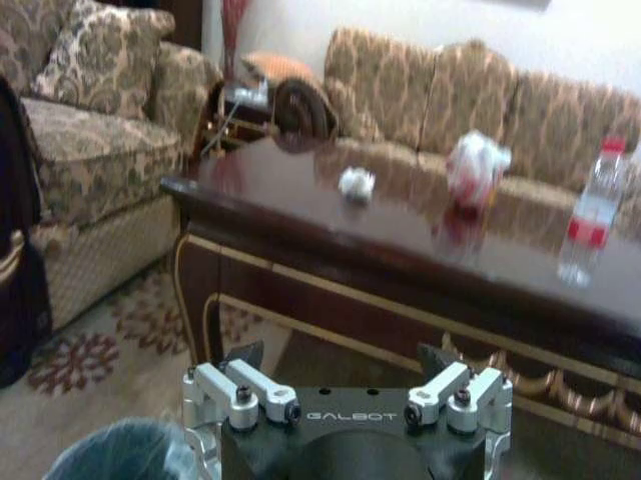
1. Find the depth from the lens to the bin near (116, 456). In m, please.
0.539 m from the camera.
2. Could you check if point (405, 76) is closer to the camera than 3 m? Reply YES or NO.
YES.
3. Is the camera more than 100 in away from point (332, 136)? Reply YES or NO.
NO.
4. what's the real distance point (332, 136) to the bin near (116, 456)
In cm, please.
158.9 cm or so.
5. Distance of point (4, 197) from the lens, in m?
That's 0.766 m.
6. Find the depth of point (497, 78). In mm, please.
Depth: 2139 mm.
